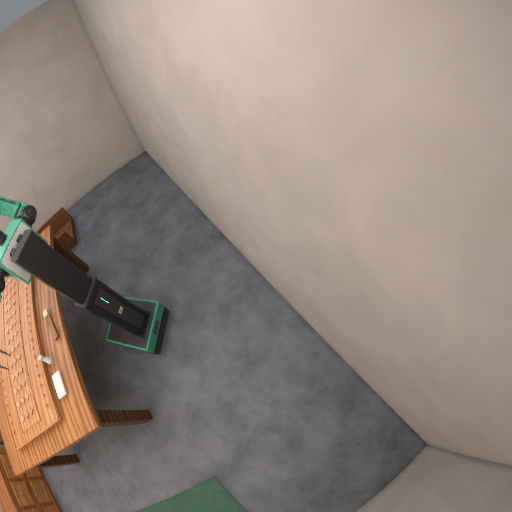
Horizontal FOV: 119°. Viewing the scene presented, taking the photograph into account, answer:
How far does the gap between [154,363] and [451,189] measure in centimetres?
209.4

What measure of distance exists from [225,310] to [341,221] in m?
1.441

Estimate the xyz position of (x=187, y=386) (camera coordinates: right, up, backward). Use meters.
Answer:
(-0.518, -0.987, -1.636)

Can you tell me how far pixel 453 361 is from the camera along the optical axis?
0.536m

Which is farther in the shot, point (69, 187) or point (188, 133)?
point (69, 187)

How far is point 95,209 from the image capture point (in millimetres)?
2907

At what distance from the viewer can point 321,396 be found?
147.6cm

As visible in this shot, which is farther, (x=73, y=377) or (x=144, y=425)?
(x=144, y=425)

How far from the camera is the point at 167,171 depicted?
2.821m

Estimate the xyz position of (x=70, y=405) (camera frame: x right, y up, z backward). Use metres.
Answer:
(-1.078, -0.869, -0.956)

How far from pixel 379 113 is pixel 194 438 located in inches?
79.77

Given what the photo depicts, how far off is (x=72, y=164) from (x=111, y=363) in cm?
285.2

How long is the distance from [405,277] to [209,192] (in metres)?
1.471

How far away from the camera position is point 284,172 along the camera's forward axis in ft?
2.466

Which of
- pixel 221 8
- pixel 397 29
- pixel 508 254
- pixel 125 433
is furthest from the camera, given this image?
pixel 125 433

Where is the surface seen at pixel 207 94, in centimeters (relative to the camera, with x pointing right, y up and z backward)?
(-18.4, 61.1, -78.2)

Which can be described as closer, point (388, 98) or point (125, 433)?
point (388, 98)

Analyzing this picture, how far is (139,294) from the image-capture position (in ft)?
6.912

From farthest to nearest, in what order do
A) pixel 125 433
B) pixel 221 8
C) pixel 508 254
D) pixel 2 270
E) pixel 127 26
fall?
pixel 125 433 → pixel 127 26 → pixel 2 270 → pixel 221 8 → pixel 508 254

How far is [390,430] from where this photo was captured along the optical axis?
1.242 meters

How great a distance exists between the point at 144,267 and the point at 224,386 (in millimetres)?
1366

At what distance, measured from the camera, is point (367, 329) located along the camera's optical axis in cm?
95.8

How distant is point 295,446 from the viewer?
4.315 feet
